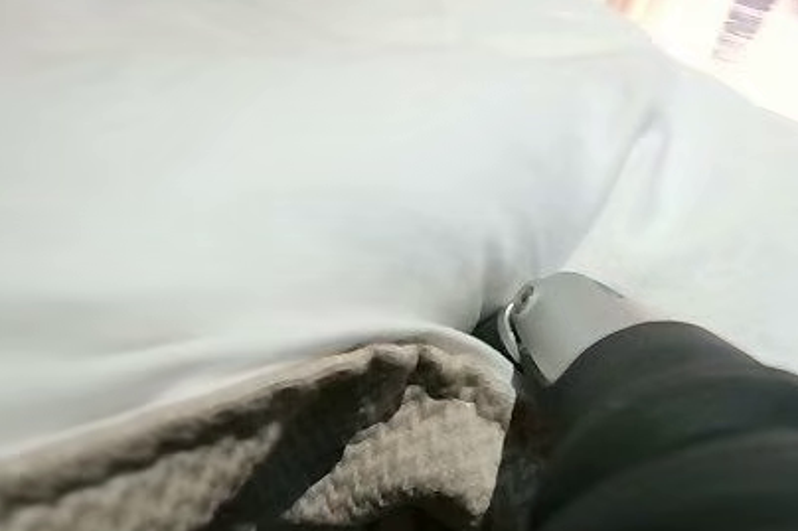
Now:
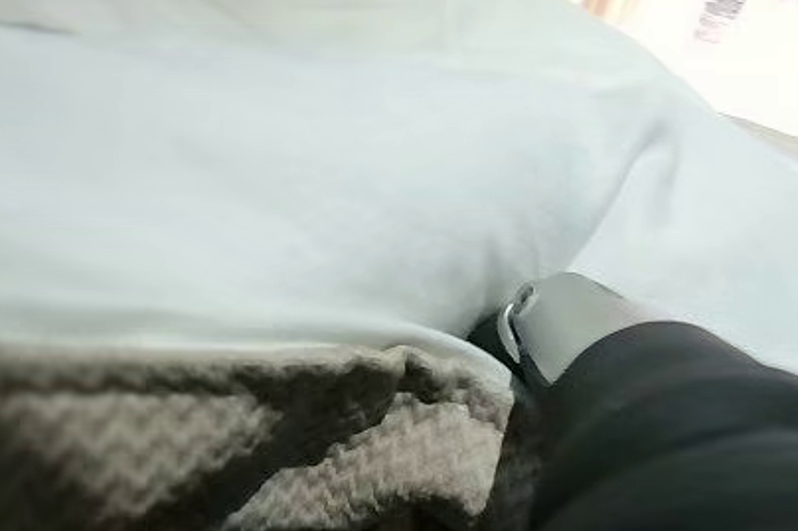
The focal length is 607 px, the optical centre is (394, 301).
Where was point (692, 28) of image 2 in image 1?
[710, 47]
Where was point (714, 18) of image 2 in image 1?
[732, 38]
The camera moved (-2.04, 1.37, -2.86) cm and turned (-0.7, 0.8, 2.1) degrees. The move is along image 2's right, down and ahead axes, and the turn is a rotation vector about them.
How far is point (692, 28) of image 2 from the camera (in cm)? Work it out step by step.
Match in image 1: (710, 47)
Lens distortion: small
Corrected for the turn = (710, 47) rotated by (0.7, -0.8, -2.1) degrees = (691, 29)
Disparity in x = 691 - 692 = -1 px, too small to triangulate
Depth: about 245.9 cm
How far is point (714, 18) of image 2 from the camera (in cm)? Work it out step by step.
Match in image 1: (732, 38)
Lens distortion: small
Corrected for the turn = (732, 38) rotated by (0.7, -0.8, -2.1) degrees = (713, 19)
Disparity in x = 713 - 714 = -1 px, too small to triangulate
Depth: about 239.8 cm
